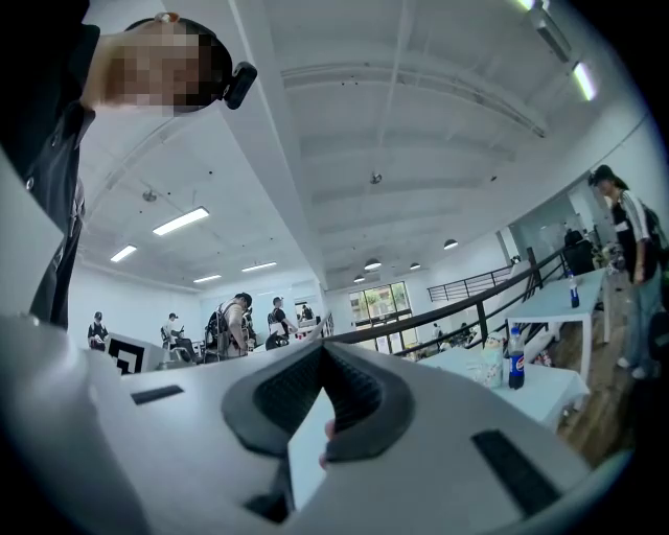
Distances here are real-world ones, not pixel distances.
Q1. Judging from the image, how far is the spot at (300, 271) from the spot at (372, 307)?
A1. 11.5 feet

Q2. I need to know: is the spot at (372, 307) over 50 feet from the camera? Write 1 for yes and 0 for no.
A2. 0

Q3. From this vantage point, how far off is the spot at (461, 370)?
A3. 1.9 feet

Q4. Estimate the distance from the camera to the spot at (300, 271).
A4. 18.8 feet

Q5. If I'm looking through this camera, how far away is the spot at (401, 298)?
A5. 22.0 feet

Q6. Distance, the spot at (361, 142) to the spot at (331, 243)?
A6. 12.1 feet

Q7. Is the camera more than 5 feet away from the spot at (183, 240)? Write 1 for yes and 0 for no.
A7. 1

Q8. Where along the depth axis is the spot at (361, 142), counting from the camera?
A8. 7.0 feet

